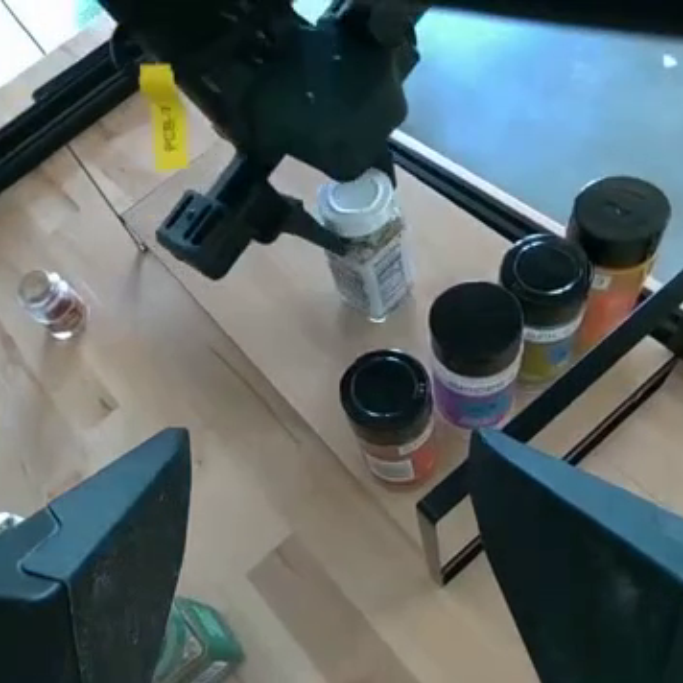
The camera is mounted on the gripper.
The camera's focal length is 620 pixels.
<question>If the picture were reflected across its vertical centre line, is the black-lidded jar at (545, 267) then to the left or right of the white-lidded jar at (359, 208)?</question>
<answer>left</answer>
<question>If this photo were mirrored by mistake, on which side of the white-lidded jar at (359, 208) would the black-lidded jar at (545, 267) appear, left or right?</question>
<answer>left</answer>
